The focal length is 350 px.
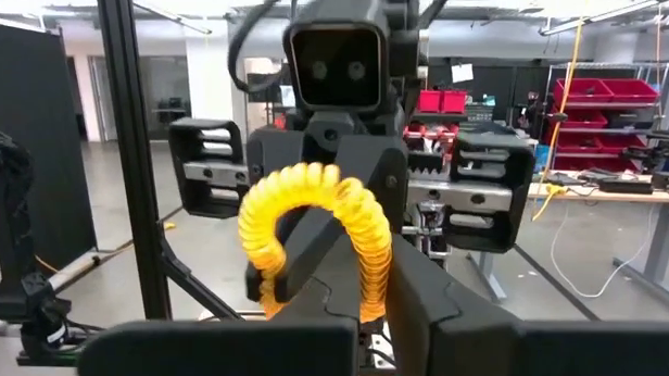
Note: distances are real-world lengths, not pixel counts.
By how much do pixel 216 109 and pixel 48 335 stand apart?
4981mm

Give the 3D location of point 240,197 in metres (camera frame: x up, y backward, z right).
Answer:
(-0.005, -0.205, -0.055)

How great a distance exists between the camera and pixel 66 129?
264.6cm

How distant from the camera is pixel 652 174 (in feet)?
7.291

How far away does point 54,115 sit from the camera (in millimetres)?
2535

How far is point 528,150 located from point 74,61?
6076mm

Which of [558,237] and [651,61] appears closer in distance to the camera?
[558,237]

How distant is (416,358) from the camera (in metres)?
0.068

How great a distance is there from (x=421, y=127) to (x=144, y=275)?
1852 millimetres

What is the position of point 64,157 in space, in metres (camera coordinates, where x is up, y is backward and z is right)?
(0.233, -2.608, -2.029)

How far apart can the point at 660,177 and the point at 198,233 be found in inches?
143.96

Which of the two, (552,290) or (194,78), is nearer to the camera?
(552,290)

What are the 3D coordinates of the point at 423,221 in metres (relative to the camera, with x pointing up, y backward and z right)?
(-0.215, -2.274, 0.574)

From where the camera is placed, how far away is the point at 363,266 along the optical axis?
0.087 meters

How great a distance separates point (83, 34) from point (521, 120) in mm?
5935

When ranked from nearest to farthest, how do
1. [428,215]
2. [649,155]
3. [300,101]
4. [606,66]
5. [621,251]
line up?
[300,101] → [428,215] → [649,155] → [621,251] → [606,66]

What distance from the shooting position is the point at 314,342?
0.115ft

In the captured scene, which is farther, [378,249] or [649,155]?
[649,155]

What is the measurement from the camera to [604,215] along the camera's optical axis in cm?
393.6

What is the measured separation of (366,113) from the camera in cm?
18.3

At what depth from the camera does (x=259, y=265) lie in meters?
0.105

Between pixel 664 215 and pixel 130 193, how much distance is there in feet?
10.278

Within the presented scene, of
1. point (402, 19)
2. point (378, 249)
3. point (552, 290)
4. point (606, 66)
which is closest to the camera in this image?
point (378, 249)
